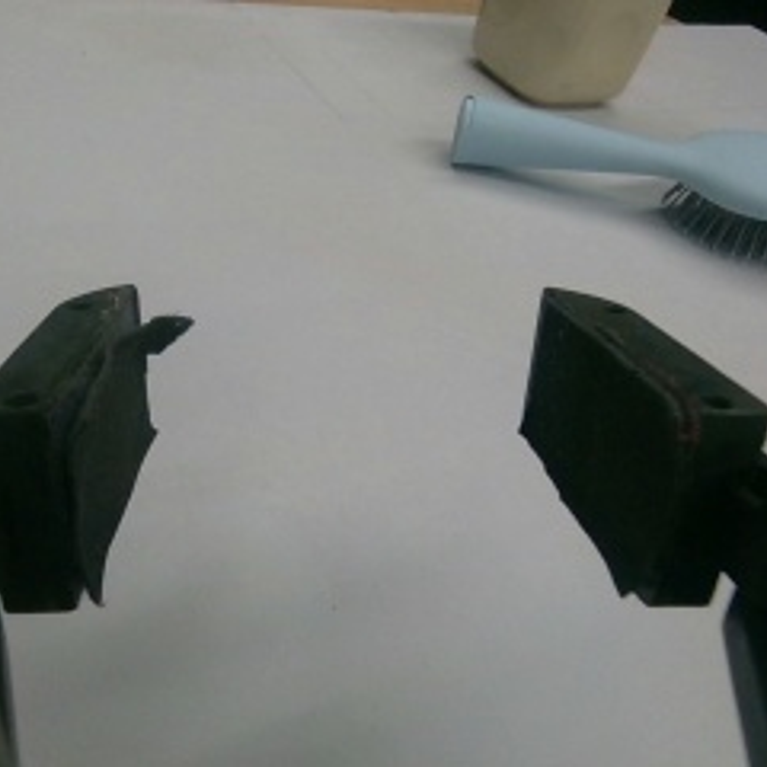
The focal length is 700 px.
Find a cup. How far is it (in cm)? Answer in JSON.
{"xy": [570, 39], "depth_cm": 37.4}
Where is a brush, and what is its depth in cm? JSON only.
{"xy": [727, 174], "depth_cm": 30.0}
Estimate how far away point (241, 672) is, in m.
0.146
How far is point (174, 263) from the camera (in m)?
0.237
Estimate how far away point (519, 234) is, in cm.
29.8
